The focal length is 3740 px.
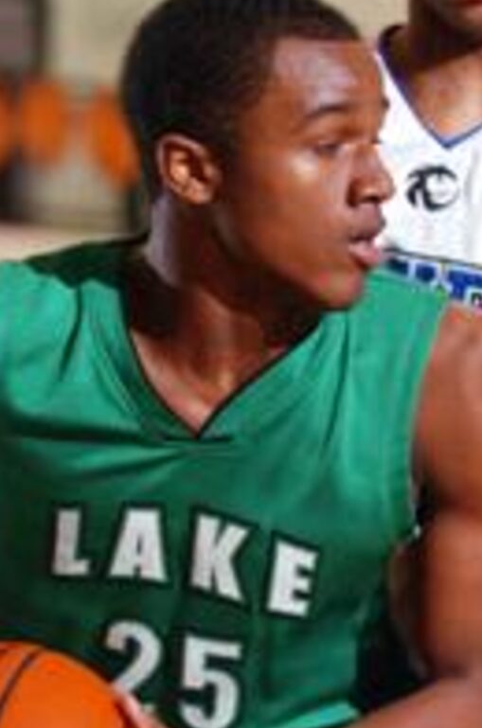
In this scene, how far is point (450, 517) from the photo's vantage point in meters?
3.53

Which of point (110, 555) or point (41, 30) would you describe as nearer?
point (110, 555)

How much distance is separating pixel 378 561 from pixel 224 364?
24cm

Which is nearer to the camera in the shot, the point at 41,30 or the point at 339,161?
the point at 339,161

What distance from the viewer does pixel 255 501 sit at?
3.57 metres

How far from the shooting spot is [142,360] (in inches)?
144

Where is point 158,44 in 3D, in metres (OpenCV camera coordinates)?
(-0.08, -0.31, 3.62)

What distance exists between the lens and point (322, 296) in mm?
3544

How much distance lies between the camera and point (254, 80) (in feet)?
11.6

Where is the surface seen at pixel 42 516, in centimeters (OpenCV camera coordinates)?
(-19, 15, 363)

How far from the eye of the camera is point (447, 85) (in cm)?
431

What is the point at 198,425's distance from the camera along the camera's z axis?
3.60 m

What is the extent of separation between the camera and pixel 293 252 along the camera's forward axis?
11.6ft

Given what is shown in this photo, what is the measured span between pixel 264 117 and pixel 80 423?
35 cm

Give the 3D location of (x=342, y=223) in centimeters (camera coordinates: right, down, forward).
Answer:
(10, -13, 352)

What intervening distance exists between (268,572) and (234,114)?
1.44ft

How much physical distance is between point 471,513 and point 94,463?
1.21 ft

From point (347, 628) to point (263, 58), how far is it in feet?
1.84

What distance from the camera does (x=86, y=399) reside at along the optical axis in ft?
11.8

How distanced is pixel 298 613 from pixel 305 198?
0.40 m
